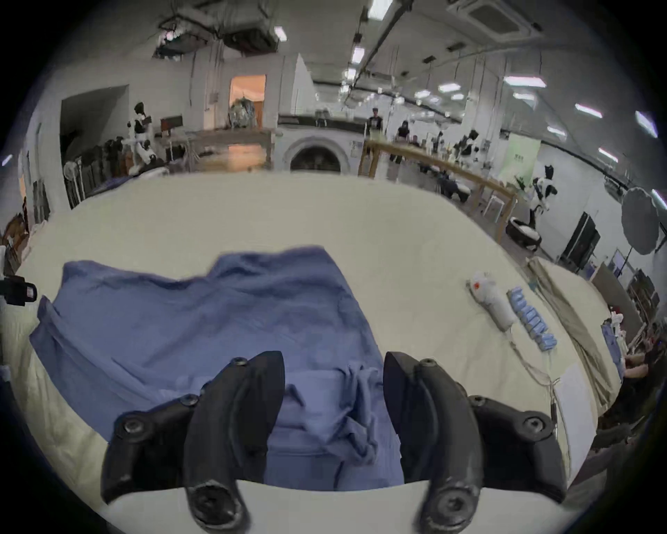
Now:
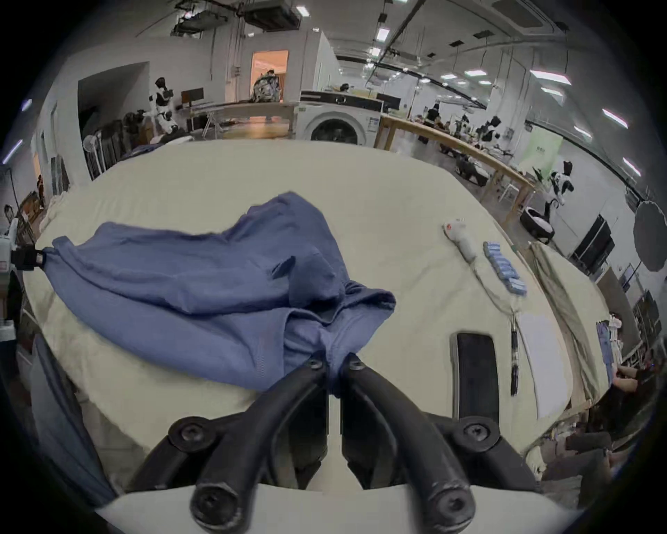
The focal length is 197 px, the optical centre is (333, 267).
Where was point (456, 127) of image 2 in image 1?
[433, 145]
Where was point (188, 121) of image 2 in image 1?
[167, 150]
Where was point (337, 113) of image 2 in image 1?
[317, 138]
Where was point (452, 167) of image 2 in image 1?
[434, 187]
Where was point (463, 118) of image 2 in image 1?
[439, 135]
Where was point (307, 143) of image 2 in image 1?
[286, 175]
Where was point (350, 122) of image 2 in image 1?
[331, 148]
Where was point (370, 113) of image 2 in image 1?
[353, 137]
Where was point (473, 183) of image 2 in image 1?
[455, 200]
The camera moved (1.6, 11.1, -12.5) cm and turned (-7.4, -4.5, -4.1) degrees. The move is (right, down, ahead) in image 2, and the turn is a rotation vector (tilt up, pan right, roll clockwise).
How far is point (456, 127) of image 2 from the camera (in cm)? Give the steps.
In image 1: (433, 145)
Lens distortion: too large to triangulate
Estimated depth ≈ 431.1 cm
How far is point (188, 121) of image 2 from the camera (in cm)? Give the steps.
In image 1: (167, 150)
Lens distortion: too large to triangulate
Estimated depth ≈ 324.8 cm
